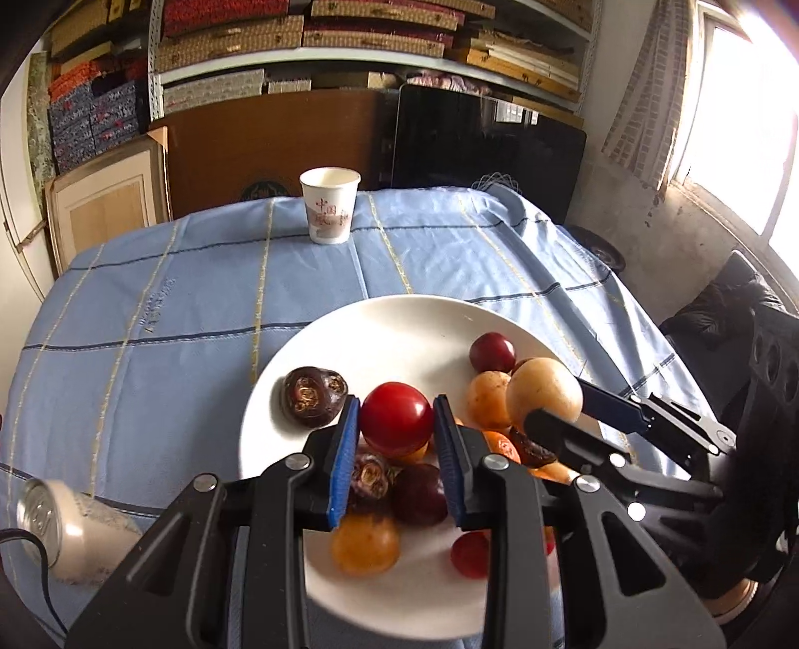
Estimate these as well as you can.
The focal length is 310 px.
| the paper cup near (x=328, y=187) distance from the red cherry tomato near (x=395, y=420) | 28 cm. |
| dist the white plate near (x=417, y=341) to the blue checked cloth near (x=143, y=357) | 26 cm. |
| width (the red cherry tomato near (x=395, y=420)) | 3 cm. |
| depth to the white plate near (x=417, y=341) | 26 cm. |
